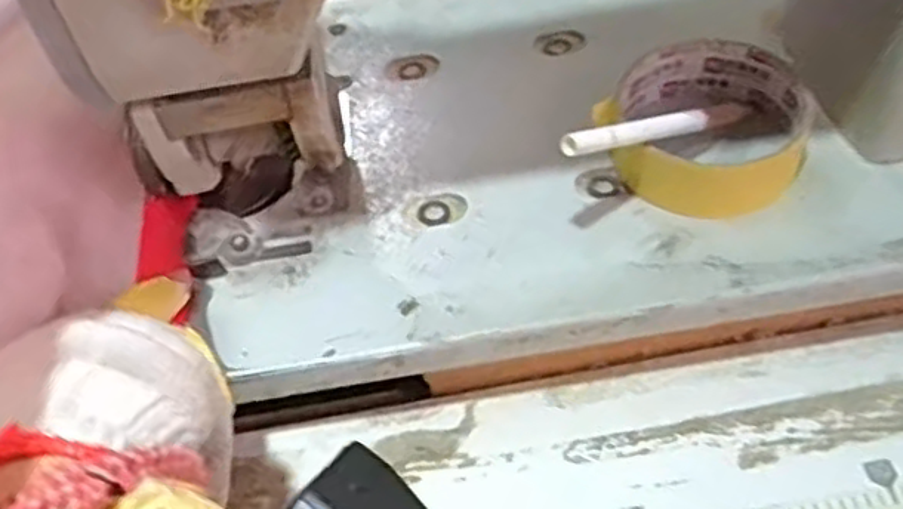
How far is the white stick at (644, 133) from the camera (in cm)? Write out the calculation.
Endpoints: (559, 147), (750, 109)
True size ≈ 8.0 cm
Apparent size = sqrt((750 - 559)^2 + (147 - 109)^2) = 195 px
Focal length ≈ 890 px
Depth = focal length * true size / apparent size = 890 * 8.0 / 195 = 36.5 cm
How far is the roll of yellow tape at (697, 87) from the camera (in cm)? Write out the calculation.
Endpoints: (591, 116), (815, 116)
True size ≈ 9.7 cm
Apparent size = 815 - 591 = 224 px
Depth = focal length * true size / apparent size = 890 * 9.7 / 224 = 38.5 cm
